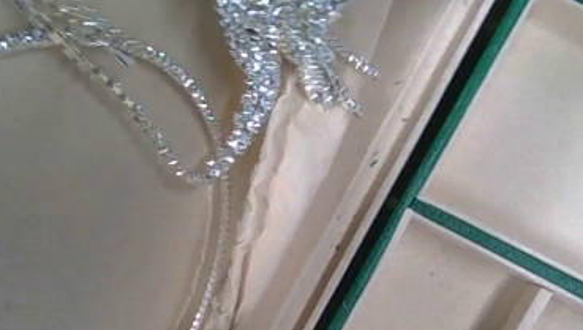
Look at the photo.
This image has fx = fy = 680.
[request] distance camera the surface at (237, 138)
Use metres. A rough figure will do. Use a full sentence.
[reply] Seen from the camera, the surface at (237, 138) lies at a depth of 0.14 metres.
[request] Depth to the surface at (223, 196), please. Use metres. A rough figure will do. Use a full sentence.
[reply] From the lens, the surface at (223, 196) is about 0.15 metres away.
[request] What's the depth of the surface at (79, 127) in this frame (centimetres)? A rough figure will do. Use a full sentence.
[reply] In camera coordinates, the surface at (79, 127) has a depth of 11 centimetres.
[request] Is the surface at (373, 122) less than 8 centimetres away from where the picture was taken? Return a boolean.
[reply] False
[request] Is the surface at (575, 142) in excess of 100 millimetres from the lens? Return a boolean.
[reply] True
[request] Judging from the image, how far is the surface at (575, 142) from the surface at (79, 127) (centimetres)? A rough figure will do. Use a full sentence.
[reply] The surface at (575, 142) and the surface at (79, 127) sit about 14 centimetres from each other.
